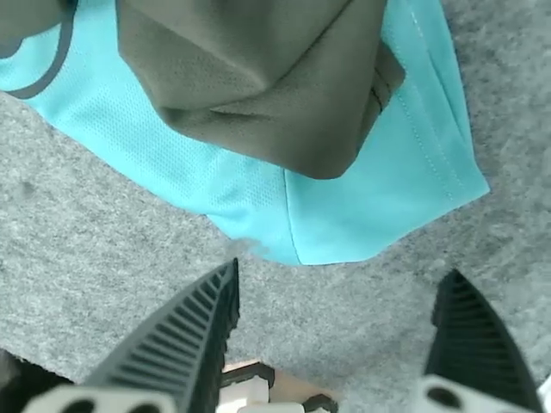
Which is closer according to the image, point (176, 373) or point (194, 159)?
point (176, 373)

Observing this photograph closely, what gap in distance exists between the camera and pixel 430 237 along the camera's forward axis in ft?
0.68

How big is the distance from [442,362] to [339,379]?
18.7 cm

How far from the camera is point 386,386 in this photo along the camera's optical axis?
0.26 m

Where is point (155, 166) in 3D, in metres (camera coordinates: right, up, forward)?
(-0.050, 0.017, 0.164)

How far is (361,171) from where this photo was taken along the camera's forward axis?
0.18 metres

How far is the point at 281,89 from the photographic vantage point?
129mm

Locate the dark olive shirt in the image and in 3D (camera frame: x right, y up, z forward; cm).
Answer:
(259,77), at (-0.4, 3.8, 11.4)

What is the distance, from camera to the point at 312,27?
4.49 inches

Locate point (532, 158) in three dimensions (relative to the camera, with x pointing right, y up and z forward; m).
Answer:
(0.125, 0.024, 0.190)

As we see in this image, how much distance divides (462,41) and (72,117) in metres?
0.16

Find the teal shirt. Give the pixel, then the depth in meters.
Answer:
[387, 172], 0.181 meters

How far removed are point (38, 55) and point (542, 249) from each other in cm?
25.9

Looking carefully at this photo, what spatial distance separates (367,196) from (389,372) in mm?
138

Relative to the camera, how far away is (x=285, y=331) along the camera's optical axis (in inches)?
9.08

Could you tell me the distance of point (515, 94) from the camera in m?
0.17

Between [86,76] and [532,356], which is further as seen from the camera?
[532,356]

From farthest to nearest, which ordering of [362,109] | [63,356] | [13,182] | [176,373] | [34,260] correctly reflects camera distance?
1. [63,356]
2. [34,260]
3. [13,182]
4. [362,109]
5. [176,373]

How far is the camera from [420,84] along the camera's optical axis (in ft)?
0.54
